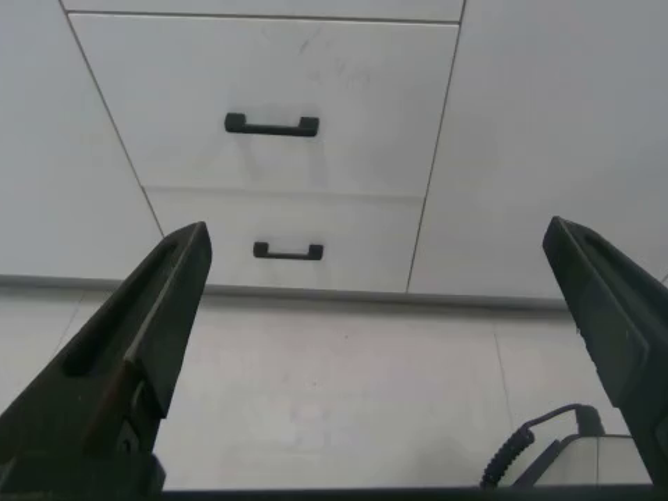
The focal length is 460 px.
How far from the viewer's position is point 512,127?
1.663ft

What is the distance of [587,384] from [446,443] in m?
0.272

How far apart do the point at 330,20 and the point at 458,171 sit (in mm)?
234

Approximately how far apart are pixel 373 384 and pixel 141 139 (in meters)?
0.504

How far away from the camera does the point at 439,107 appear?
49.7 cm

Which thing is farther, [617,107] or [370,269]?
[370,269]

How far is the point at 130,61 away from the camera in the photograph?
485mm

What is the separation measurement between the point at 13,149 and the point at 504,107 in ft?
1.964

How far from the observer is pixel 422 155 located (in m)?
0.546

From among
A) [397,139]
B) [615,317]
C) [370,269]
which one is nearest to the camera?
[615,317]

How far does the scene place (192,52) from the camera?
47.3cm

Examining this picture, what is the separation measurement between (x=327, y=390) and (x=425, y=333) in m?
0.204

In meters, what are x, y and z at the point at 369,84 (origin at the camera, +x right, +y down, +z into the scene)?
(0.038, -0.175, 0.483)

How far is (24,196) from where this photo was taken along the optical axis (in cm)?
64.7

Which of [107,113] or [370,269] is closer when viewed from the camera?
[107,113]

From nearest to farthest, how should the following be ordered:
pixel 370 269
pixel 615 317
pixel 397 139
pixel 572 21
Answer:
pixel 615 317, pixel 572 21, pixel 397 139, pixel 370 269

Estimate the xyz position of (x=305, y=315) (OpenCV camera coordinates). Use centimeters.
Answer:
(-5.1, 11.7, 82.9)

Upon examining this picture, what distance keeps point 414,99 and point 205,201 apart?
31.0cm

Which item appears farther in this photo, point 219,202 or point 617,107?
point 219,202

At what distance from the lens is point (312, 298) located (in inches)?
33.29

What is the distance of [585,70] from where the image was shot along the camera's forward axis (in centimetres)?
45.1

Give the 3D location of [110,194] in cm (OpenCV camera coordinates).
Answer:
(-30.6, -7.7, 63.3)

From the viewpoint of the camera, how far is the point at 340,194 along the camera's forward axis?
1.975ft
